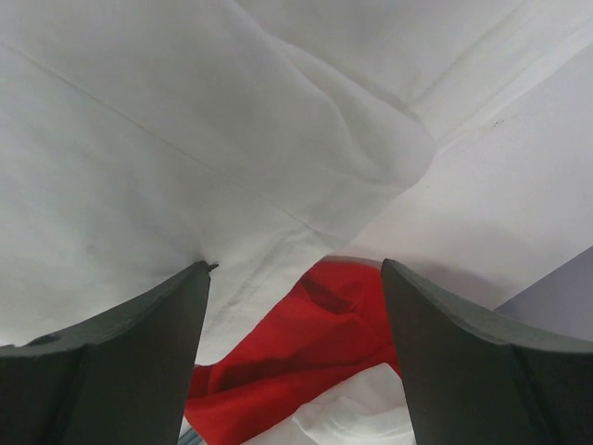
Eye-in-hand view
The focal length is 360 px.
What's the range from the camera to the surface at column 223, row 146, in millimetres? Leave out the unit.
126
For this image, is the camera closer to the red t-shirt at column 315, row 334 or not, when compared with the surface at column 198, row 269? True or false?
false
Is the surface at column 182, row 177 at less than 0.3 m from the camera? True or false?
true
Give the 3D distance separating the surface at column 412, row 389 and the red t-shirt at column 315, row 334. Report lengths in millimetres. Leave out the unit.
90
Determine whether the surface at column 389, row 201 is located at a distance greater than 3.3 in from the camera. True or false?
true
